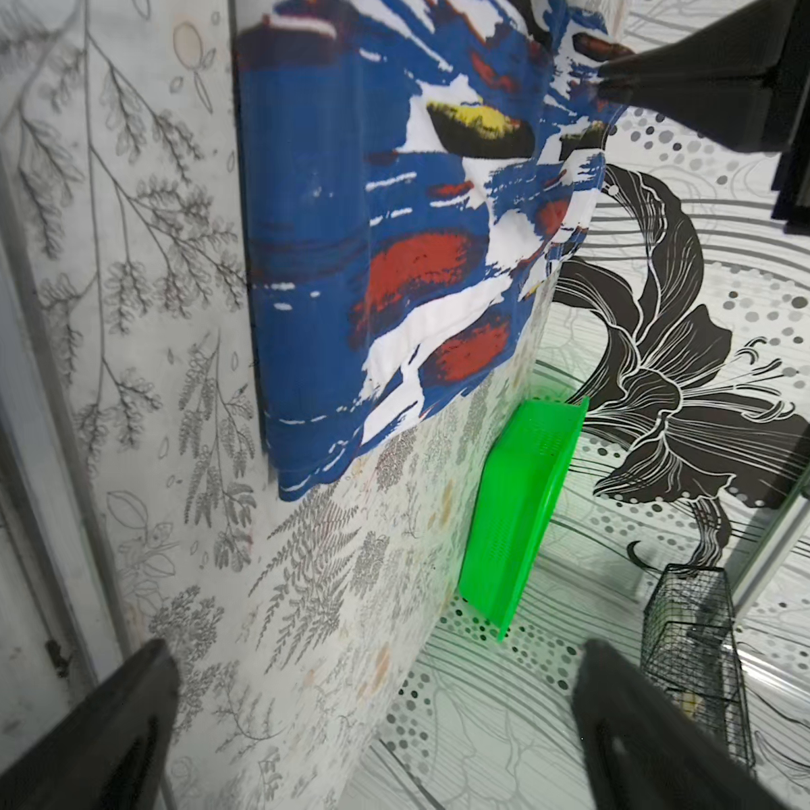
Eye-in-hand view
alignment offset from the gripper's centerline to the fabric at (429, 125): 0.022 meters to the right, then 0.102 meters up
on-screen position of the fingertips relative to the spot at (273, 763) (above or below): above
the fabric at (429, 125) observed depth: 0.205 meters
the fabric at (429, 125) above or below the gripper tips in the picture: above
